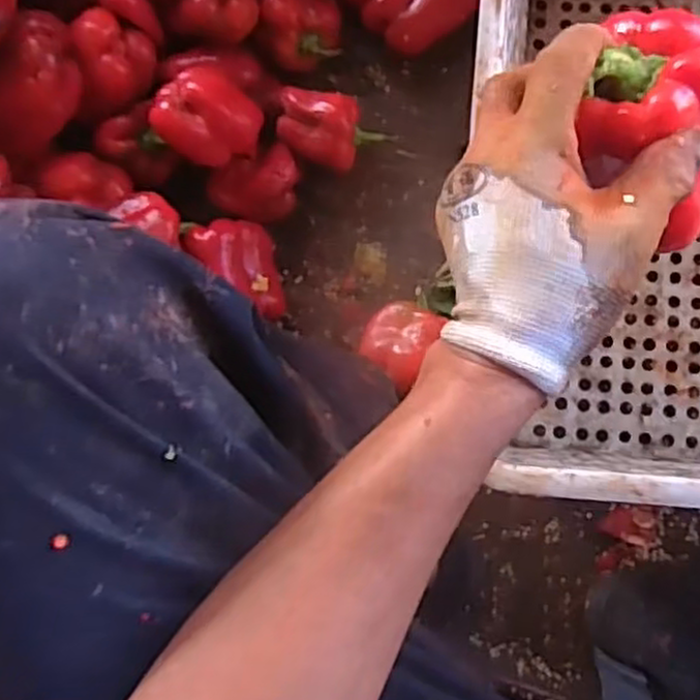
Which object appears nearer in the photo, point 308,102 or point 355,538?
point 355,538

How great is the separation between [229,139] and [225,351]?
377 millimetres

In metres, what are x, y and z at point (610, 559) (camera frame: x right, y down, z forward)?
(0.236, 0.188, 0.668)

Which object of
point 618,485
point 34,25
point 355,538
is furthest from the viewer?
point 34,25

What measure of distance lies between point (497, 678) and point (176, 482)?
443 millimetres

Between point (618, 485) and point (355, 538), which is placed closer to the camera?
point (355, 538)

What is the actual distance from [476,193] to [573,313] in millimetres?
66

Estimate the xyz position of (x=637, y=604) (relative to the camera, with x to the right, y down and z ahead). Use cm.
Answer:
(23.7, 20.8, 60.9)

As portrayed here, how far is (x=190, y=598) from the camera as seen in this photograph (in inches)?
13.80

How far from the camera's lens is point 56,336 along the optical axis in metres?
0.298

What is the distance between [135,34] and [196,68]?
0.080m

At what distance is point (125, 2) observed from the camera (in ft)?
2.286

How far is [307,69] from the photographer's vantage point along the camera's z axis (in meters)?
0.740

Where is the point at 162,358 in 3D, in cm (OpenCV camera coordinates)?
(-7.1, 0.2, 32.5)

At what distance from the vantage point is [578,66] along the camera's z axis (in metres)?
0.302

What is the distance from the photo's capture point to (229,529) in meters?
0.345

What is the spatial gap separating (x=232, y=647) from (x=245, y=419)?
0.311 feet

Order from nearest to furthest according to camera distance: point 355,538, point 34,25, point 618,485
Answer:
point 355,538, point 618,485, point 34,25

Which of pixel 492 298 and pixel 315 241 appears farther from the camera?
pixel 315 241

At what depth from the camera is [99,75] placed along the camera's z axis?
27.54 inches

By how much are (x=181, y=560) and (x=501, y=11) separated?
348 mm

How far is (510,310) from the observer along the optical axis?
30.7cm

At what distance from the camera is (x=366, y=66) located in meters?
0.752
